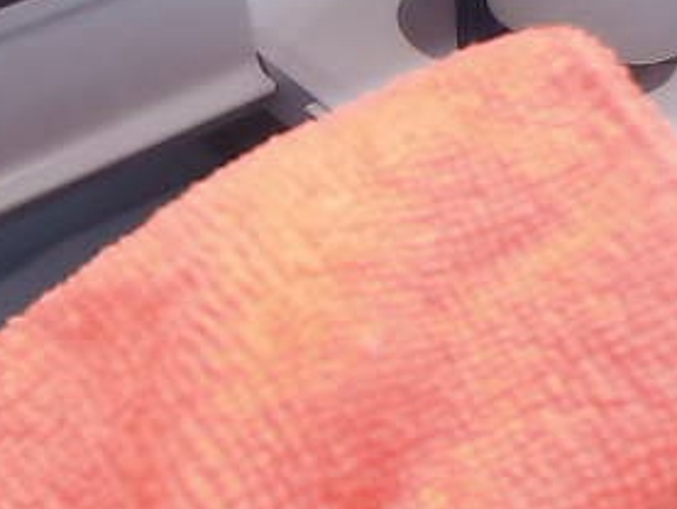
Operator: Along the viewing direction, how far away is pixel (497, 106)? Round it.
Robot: 12 centimeters
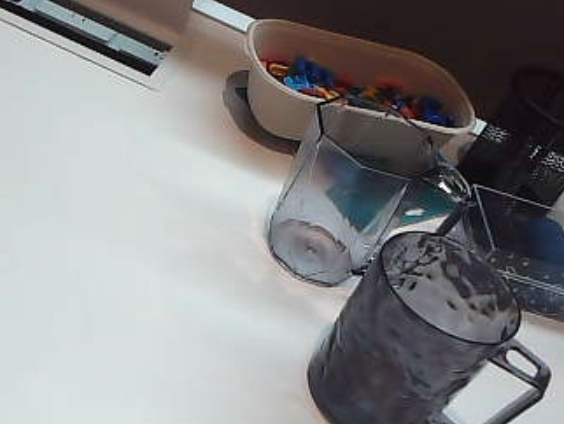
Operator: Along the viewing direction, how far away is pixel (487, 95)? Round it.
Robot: 72 centimeters
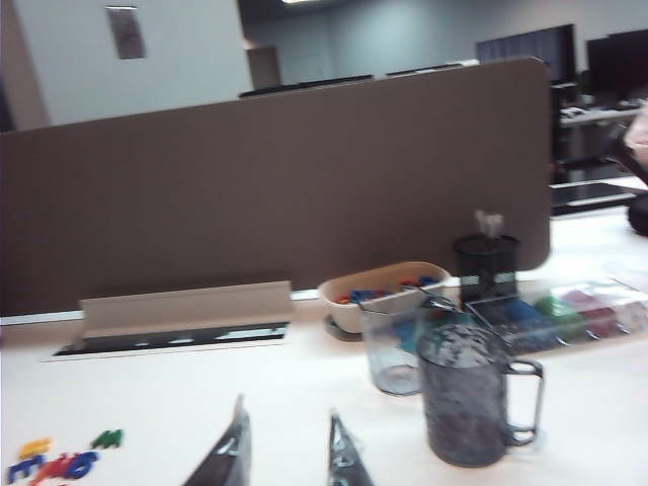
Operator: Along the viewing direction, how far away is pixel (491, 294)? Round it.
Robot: 66 centimeters
